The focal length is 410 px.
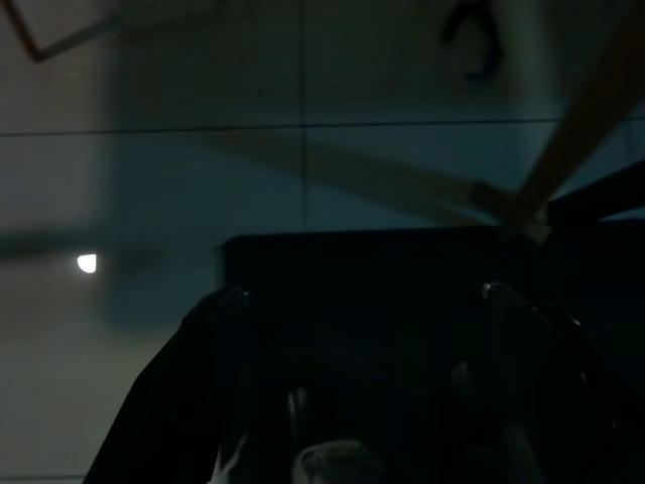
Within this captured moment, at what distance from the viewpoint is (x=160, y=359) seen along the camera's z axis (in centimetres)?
7.6

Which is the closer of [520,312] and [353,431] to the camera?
[520,312]

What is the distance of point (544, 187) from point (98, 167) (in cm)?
74.1

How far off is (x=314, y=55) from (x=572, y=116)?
0.522 metres

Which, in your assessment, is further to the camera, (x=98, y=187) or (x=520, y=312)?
(x=98, y=187)

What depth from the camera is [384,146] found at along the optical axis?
2.505ft

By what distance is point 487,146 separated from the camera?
779 millimetres

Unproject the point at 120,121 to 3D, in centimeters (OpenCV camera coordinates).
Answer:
(-38.9, -22.6, 78.0)

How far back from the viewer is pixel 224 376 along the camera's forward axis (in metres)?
0.084

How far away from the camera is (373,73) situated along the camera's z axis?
799mm

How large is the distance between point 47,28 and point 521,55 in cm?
91.9

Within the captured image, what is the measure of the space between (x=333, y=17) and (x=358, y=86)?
0.157 metres

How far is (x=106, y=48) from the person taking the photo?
796mm

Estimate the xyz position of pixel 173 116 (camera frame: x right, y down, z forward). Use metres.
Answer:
(-0.288, -0.236, 0.782)

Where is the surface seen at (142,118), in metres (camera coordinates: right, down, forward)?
(-0.348, -0.233, 0.782)

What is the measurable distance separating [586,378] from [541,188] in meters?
0.512

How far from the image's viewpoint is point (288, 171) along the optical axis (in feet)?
2.427

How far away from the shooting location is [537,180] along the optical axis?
1.709 ft

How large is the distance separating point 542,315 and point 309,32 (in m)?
0.844

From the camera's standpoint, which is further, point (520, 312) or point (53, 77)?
point (53, 77)

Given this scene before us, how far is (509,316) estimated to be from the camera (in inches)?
3.80
